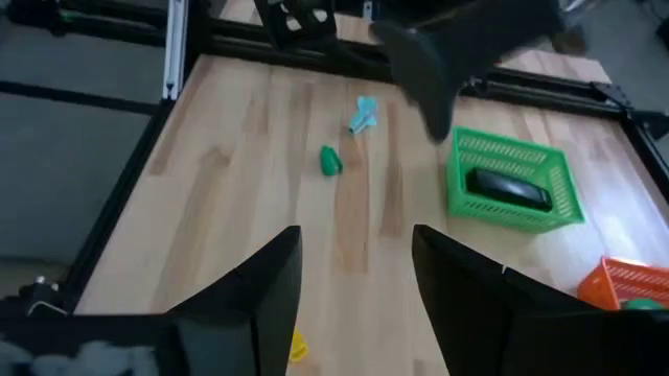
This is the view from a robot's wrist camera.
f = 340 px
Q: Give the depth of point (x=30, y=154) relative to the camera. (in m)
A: 1.236m
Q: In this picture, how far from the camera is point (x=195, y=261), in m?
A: 0.348m
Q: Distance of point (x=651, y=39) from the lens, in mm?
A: 2679mm
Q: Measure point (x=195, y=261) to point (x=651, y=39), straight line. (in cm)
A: 376.2cm
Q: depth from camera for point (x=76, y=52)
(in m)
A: 1.588m
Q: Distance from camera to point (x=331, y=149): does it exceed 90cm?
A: no
